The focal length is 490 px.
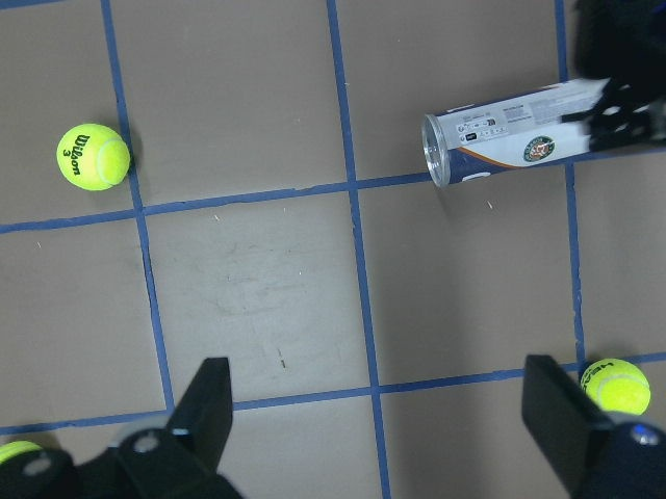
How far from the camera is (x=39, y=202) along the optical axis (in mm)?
536

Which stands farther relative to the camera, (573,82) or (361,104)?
(361,104)

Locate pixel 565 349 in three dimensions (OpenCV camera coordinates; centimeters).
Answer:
(25.7, 11.7, 55.7)

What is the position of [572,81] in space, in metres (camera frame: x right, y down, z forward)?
(0.227, -0.163, 0.476)

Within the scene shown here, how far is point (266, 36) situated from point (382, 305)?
0.317 m

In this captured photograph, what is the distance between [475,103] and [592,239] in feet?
0.660

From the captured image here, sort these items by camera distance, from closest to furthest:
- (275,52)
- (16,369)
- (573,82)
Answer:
(573,82), (275,52), (16,369)

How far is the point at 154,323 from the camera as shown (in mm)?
552

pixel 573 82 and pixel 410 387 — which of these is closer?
pixel 573 82

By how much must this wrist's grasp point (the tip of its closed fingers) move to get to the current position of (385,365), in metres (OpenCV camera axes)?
(0.039, 0.097, 0.399)

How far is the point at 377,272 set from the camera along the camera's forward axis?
54.7 centimetres

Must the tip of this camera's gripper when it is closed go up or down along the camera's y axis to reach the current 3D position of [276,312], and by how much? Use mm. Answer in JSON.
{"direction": "down", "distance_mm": 35}

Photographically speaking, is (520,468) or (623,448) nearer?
(623,448)

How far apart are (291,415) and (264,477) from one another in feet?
0.276

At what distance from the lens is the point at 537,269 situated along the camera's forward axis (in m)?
0.547

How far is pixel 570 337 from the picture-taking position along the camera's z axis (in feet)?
1.823

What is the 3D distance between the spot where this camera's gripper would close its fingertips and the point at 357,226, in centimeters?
38.7

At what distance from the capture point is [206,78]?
20.57 inches

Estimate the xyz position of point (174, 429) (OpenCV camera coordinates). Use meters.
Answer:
(-0.037, 0.041, 0.109)

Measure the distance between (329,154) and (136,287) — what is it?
262mm

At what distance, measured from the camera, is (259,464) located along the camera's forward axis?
0.572 metres

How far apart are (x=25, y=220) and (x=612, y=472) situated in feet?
1.993

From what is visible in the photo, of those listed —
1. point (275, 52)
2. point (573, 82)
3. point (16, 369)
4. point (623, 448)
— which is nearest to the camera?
point (623, 448)

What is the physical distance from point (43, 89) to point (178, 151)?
158 mm

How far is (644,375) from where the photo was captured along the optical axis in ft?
1.684

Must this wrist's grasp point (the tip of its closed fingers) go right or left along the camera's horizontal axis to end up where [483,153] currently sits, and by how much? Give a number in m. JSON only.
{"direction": "right", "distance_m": 0.123}

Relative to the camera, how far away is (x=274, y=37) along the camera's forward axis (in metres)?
0.518
